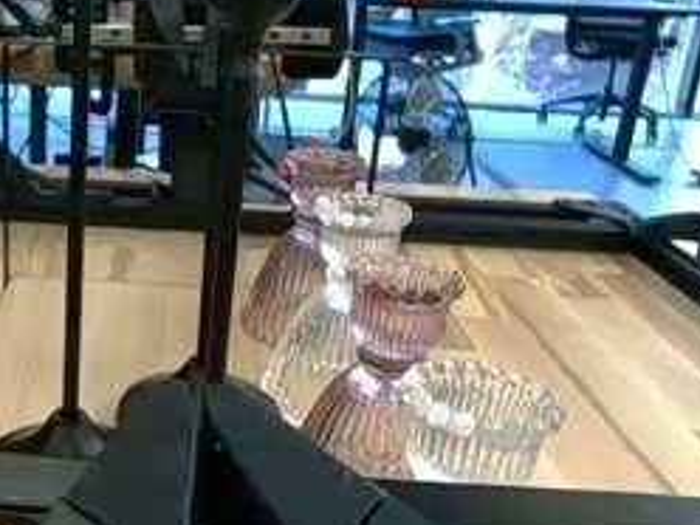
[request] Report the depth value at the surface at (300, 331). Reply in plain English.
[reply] The surface at (300, 331) has a depth from the camera of 461 mm.
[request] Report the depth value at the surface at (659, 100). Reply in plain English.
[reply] The surface at (659, 100) has a depth from the camera of 4968 mm.
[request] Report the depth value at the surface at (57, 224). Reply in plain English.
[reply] The surface at (57, 224) has a depth from the camera of 738 mm.
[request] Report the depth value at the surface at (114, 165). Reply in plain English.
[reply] The surface at (114, 165) has a depth from the camera of 829 mm.
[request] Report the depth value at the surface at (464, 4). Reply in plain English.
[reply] The surface at (464, 4) has a depth from the camera of 3874 mm.
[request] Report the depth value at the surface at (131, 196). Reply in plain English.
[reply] The surface at (131, 196) has a depth from the camera of 768 mm.
